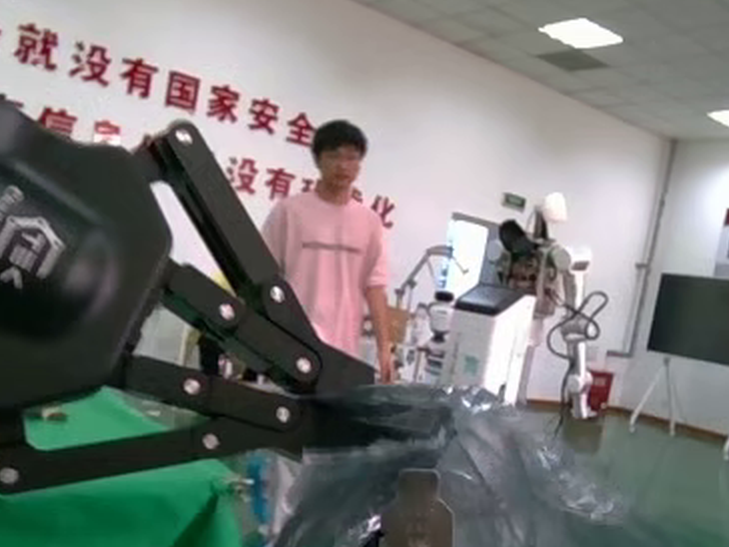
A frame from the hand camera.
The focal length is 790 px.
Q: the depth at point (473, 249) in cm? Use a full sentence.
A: The distance from the camera to point (473, 249) is 707 centimeters.
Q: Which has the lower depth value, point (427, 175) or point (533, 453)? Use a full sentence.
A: Between point (427, 175) and point (533, 453), the lens is nearest to point (533, 453).
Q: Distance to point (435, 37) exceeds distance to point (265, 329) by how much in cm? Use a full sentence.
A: From the viewpoint, point (435, 37) is farther than point (265, 329) by approximately 656 centimeters.
